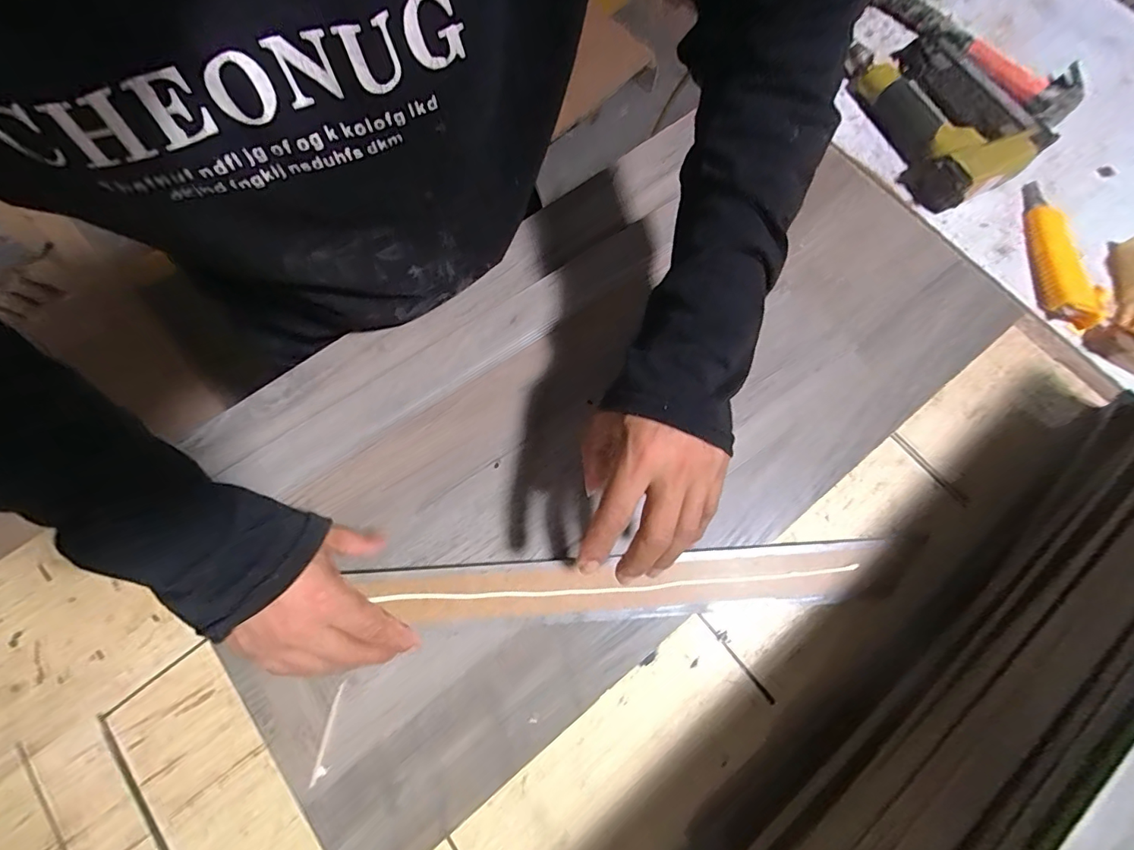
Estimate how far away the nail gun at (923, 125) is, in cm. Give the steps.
Endpoints: (851, 46), (1013, 178)
Real size ≈ 21.9 cm
Apparent size = √((1013 − 851)² + (178 − 46)²) = 209 px
Focal length ≈ 490 px
Depth = focal length × real size / apparent size = 490 × 21.9 / 209 = 51.3 cm
